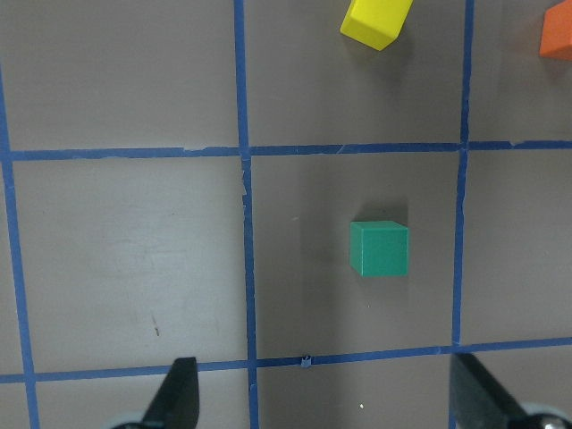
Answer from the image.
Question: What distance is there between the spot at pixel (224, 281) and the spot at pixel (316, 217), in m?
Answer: Roughly 0.124 meters.

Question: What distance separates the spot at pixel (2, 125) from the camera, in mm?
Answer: It's 414 millimeters away.

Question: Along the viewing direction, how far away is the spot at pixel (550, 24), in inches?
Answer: Estimated at 17.3 inches.

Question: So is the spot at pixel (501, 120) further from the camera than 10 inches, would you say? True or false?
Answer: true

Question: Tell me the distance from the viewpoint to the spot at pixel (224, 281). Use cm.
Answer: Somewhere near 45.7 centimeters.

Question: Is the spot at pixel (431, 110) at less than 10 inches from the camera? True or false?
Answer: false

